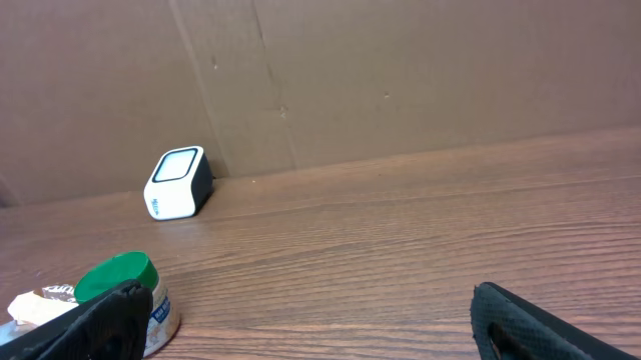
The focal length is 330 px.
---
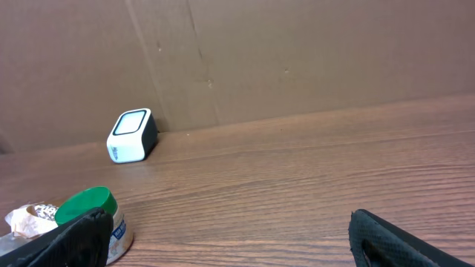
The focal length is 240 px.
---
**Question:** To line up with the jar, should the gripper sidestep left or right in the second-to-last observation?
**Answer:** left

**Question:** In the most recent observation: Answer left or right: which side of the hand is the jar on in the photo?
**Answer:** left

